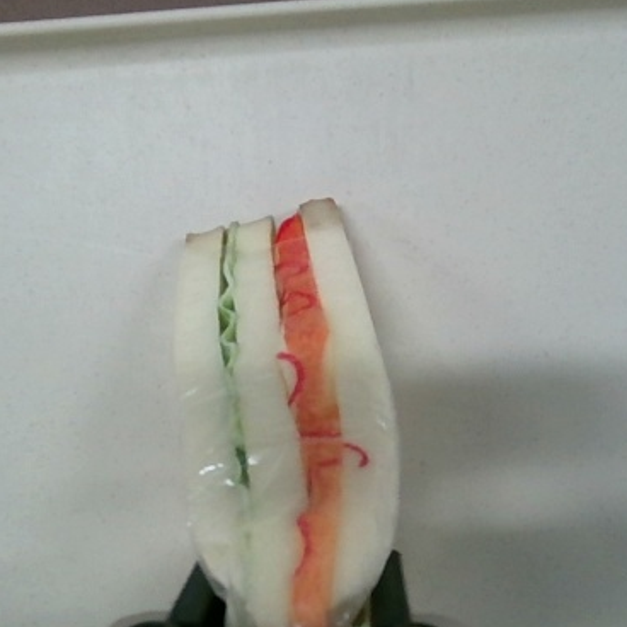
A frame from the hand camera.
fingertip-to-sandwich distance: 4.3 cm
